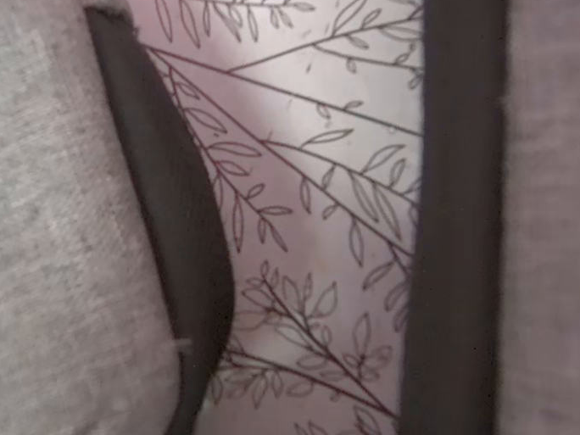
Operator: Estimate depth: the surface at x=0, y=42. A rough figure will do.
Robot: The depth is 3 inches.
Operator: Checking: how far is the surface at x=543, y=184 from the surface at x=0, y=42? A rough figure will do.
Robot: It's about 3 inches.
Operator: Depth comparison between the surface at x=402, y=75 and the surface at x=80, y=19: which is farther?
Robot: The surface at x=402, y=75.
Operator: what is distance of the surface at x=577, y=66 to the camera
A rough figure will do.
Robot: The depth is 3 inches.
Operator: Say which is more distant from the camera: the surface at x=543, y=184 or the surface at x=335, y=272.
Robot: The surface at x=335, y=272 is further.
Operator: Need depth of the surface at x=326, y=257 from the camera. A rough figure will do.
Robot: Depth: 4 inches.
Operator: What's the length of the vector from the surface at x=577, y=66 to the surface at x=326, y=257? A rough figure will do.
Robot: About 2 inches, straight-line.
